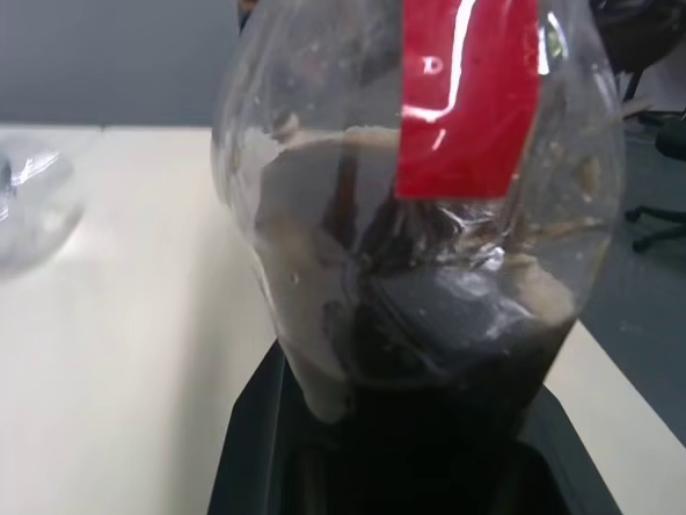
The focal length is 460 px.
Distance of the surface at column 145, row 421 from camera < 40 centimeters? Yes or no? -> Yes
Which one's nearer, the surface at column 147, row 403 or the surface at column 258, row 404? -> The surface at column 258, row 404
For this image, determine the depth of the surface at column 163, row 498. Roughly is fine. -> 17 centimeters
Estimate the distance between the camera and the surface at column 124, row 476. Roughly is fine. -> 17 centimeters
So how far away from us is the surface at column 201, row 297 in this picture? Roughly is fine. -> 26 centimeters
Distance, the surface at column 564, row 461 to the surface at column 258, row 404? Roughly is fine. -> 4 centimeters
